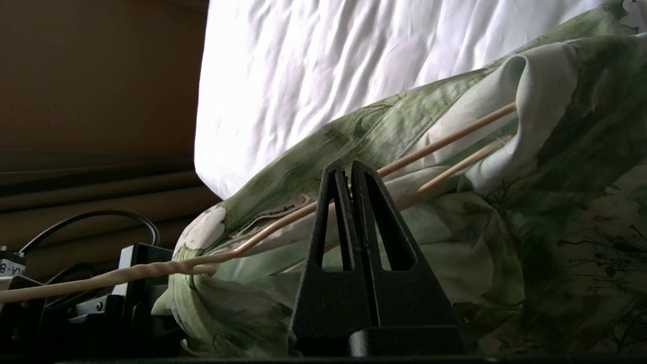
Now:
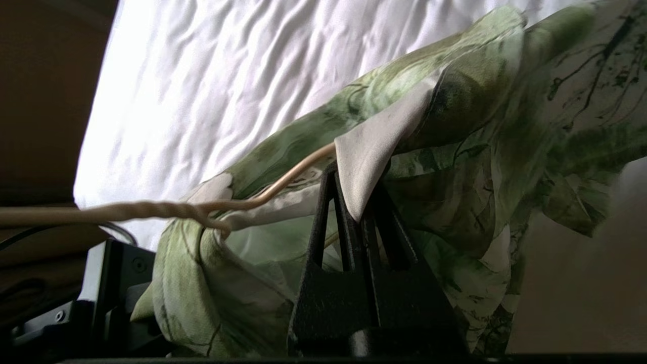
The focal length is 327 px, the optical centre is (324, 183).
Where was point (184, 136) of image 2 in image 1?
[269, 110]
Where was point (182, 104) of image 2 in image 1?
[265, 79]
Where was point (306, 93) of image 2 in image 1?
[379, 53]
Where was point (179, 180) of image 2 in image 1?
[268, 151]
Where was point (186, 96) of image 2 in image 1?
[268, 70]
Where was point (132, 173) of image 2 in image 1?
[231, 147]
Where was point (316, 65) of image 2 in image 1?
[389, 22]
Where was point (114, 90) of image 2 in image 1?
[212, 72]
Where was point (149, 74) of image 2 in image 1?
[237, 52]
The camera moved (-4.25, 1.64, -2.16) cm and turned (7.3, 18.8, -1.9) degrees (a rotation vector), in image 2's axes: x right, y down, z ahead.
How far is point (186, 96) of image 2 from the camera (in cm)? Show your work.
In image 1: (268, 70)
Lens distortion: small
Corrected for the turn = (268, 70) rotated by (-7.3, -18.8, 1.9) degrees = (155, 101)
Shift in x = 155 − 186 = -31 px
Pixels from centre = 155 − 324 = -169 px
Depth = (focal length × move right − pixels from centre × move ahead) ÷ shift = (327 × (-4.25) − (-169) × (-2.16)) ÷ (-31) = (-1389.75 − 365.04) ÷ (-31) = -1754.79 ÷ (-31) = 56.6 cm
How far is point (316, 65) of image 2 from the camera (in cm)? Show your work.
In image 1: (389, 22)
Lens distortion: small
Corrected for the turn = (389, 22) rotated by (-7.3, -18.8, 1.9) degrees = (284, 73)
Shift in x = 284 − 316 = -32 px
Pixels from centre = 284 − 324 = -40 px
Depth = (focal length × move right − pixels from centre × move ahead) ÷ shift = (327 × (-4.25) − (-40) × (-2.16)) ÷ (-32) = (-1389.75 − 86.4) ÷ (-32) = -1476.15 ÷ (-32) = 46.1 cm
